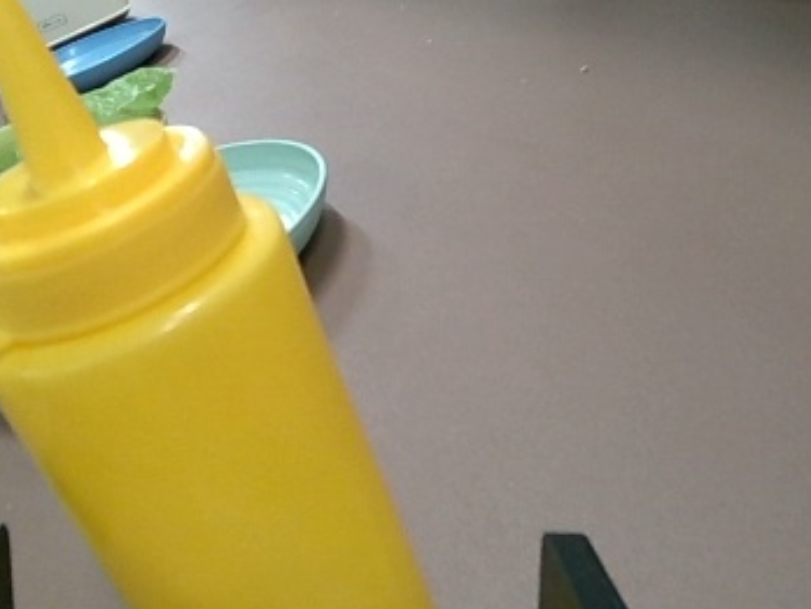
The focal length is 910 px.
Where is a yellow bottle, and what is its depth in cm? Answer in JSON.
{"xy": [164, 376], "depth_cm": 11.0}
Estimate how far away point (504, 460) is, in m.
0.26
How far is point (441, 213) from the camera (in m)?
0.42
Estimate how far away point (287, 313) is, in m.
0.12
